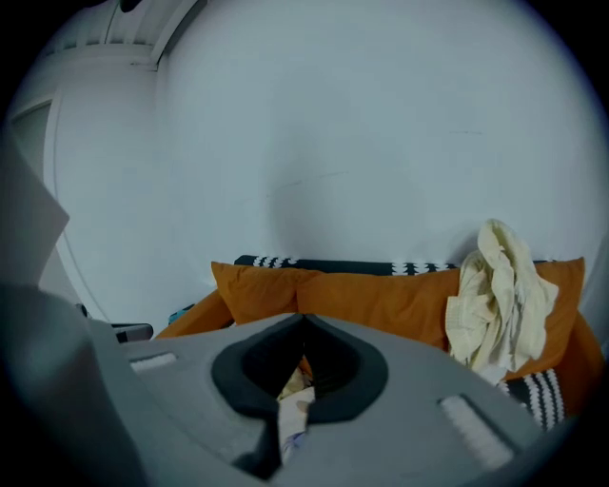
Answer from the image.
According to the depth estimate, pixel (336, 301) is 31.3 cm from the camera.
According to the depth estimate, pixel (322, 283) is 34.5 cm from the camera.
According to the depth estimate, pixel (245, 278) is 53.1 cm from the camera.
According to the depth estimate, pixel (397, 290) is 28.7 cm from the camera.
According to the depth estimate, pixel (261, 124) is 41.1 cm from the camera.
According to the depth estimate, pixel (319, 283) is 34.6 cm from the camera.
